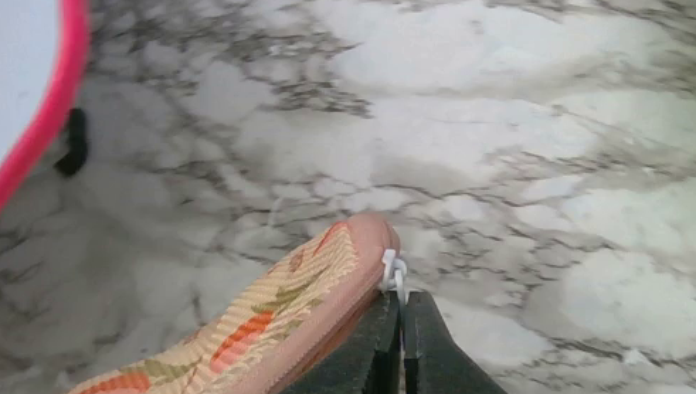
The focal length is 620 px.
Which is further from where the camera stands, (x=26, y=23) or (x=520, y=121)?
(x=520, y=121)

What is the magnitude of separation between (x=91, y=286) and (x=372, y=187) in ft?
0.535

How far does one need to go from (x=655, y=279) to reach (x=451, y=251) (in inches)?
3.67

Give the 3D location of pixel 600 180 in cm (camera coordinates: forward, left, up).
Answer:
(28.4, -12.2, 0.8)

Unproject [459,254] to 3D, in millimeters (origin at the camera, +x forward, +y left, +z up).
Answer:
(289, -54, -27)

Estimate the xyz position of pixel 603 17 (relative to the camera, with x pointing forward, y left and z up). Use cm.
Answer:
(33.3, -14.3, 10.1)

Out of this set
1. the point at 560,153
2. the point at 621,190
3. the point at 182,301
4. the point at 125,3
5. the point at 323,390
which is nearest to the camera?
the point at 323,390

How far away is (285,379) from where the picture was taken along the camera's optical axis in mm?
126

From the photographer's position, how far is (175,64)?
42.4cm

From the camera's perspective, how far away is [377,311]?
0.413 ft

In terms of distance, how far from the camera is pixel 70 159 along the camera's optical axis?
399mm

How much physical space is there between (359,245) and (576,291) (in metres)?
0.152

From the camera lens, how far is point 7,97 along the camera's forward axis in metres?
0.203

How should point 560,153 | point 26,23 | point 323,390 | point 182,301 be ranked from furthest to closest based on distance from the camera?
point 182,301, point 560,153, point 26,23, point 323,390

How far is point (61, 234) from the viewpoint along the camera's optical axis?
379mm

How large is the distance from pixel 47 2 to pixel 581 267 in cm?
22.4

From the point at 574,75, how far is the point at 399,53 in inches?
4.10

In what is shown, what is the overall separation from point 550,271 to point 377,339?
18.4cm

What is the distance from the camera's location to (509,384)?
0.822ft

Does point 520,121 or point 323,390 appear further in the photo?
point 520,121

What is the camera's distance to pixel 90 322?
34.1 cm

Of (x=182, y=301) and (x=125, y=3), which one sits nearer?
(x=182, y=301)

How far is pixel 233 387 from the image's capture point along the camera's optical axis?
131 mm
